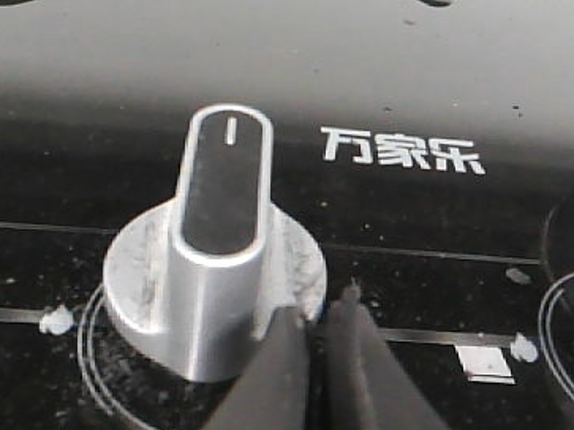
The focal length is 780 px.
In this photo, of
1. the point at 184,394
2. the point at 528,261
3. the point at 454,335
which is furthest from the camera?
the point at 528,261

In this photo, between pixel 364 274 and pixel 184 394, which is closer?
pixel 184 394

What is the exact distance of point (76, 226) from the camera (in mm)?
186

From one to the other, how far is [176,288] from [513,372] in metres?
0.079

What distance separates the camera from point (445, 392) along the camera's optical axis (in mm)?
163

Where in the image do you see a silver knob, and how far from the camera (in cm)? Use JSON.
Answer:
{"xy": [220, 252], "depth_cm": 12.8}

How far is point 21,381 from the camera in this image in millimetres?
153

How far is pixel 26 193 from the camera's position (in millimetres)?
192

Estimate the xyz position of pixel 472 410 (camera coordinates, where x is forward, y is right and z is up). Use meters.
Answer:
(0.161, 0.038, -0.039)

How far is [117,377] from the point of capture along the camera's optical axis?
0.512ft

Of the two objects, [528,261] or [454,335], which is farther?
[528,261]

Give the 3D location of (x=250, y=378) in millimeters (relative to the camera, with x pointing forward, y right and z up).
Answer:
(90, -4, -18)

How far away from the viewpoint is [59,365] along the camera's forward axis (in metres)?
0.157

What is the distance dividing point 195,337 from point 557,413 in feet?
0.256

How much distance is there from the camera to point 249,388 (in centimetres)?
8.8

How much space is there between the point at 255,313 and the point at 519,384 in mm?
64

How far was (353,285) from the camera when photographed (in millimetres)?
183

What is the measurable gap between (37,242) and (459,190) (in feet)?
0.364
